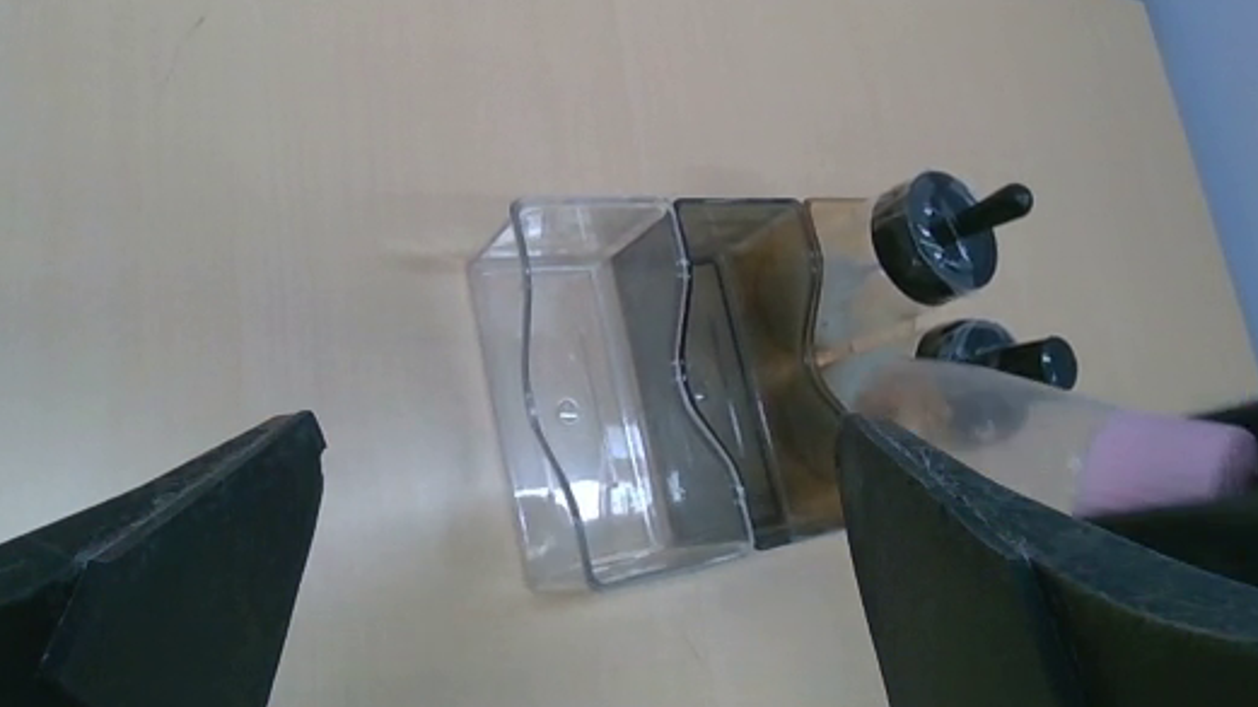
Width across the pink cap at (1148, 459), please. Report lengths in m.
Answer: 0.023 meters
